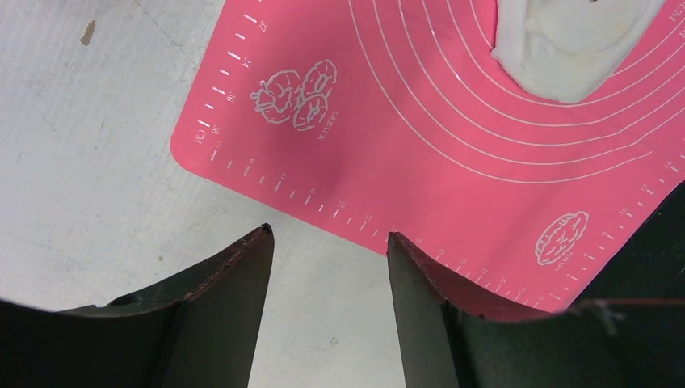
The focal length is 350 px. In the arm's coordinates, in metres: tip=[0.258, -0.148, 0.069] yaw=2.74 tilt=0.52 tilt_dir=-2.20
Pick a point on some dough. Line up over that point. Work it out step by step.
Dough: pixel (565, 40)
Where the gripper would land: (319, 188)
Error right in the image ≈ 0.131 m
Error up in the image ≈ 0.082 m
Image right, in the arm's axes = (cos(yaw), sin(yaw)) = (cos(2.74), sin(2.74)) = (-0.920, 0.391)
Image up, in the arm's axes = (-sin(yaw), cos(yaw)) = (-0.391, -0.920)
Move = error right × image right + error up × image up = 0.131 × (-0.920, 0.391) + 0.082 × (-0.391, -0.920) = (-0.153, -0.024) m
Target = tip + move = (0.258, -0.148) + (-0.153, -0.024) = (0.105, -0.172) m
Distance to move = √((-0.153)² + (-0.024)²) = 0.155 m
Already lined up (within 0.02 m)? 0.155 ≥ 0.02, so no
